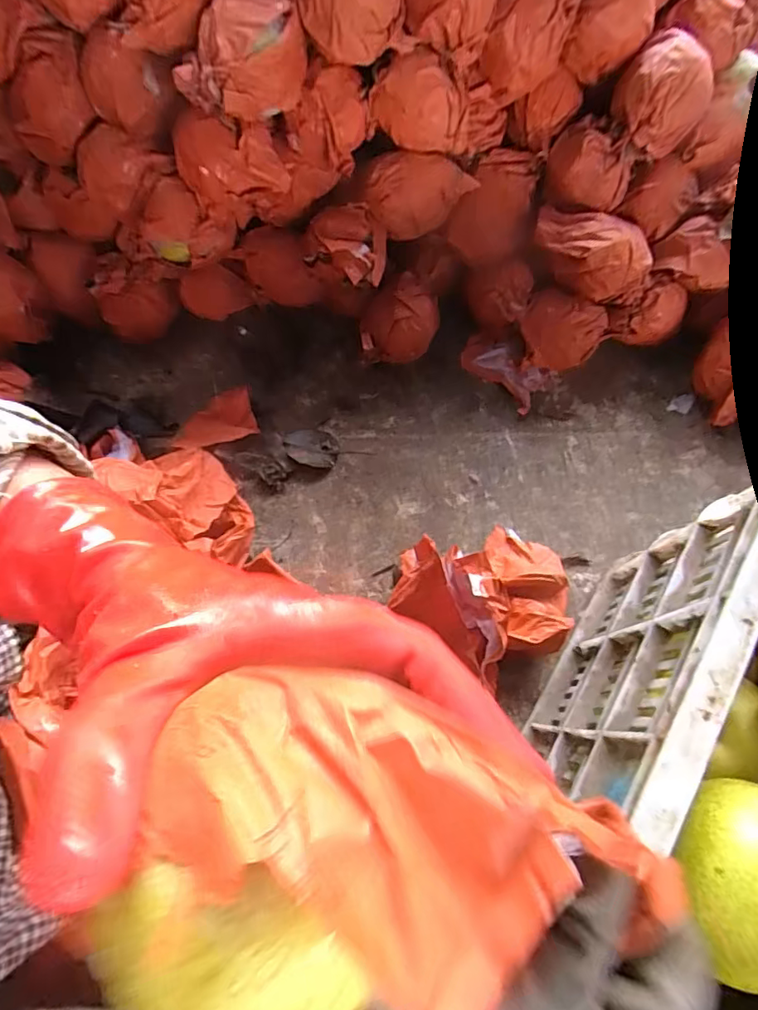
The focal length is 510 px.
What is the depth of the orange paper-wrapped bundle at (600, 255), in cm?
55.7
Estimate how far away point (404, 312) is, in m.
0.570
